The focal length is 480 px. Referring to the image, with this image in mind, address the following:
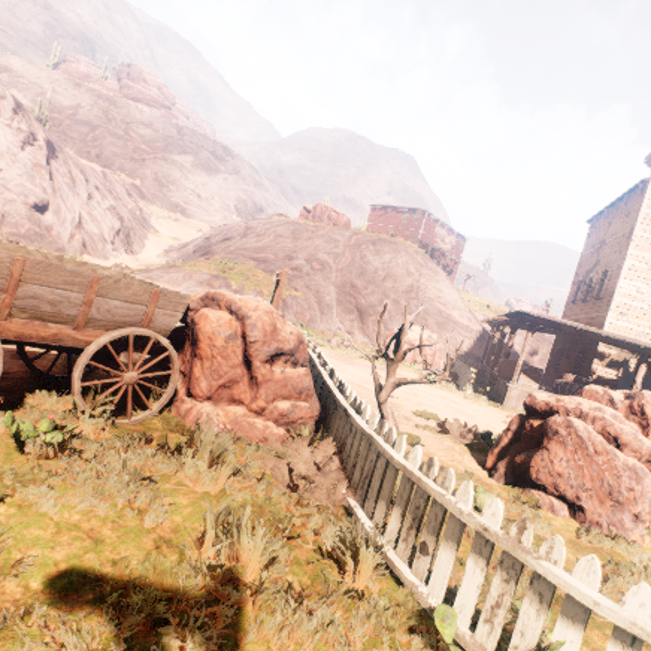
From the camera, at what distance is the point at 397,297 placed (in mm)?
33246

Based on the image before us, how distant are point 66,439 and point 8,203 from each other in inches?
1213

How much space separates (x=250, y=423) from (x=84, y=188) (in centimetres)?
3728

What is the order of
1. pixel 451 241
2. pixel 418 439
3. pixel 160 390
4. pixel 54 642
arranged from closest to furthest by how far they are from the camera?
pixel 54 642, pixel 160 390, pixel 418 439, pixel 451 241

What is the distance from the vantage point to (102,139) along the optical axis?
61.7 metres

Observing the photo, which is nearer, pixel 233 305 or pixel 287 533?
pixel 287 533

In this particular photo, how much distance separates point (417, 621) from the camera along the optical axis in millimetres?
3125

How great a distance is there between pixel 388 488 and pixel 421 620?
117cm

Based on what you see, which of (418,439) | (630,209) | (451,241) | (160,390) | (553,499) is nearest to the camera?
(160,390)

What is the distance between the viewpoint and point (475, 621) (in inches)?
134

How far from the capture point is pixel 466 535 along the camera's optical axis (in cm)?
493

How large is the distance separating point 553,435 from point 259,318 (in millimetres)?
4500

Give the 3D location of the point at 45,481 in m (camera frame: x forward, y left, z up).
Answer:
(4.01, 2.16, -1.23)

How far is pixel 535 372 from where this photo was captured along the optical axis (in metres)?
18.8

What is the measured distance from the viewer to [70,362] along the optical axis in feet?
23.0

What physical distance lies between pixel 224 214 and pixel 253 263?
33351 mm

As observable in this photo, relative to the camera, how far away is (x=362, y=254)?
35354 mm

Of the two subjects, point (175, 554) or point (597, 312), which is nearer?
point (175, 554)

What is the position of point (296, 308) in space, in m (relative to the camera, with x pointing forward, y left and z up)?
(29.11, 1.57, 0.98)

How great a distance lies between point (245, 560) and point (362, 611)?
2.94 feet

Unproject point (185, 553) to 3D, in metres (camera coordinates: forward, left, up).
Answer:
(3.42, 0.95, -1.60)

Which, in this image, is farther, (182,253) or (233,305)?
(182,253)

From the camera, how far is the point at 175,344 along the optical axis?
6841 mm
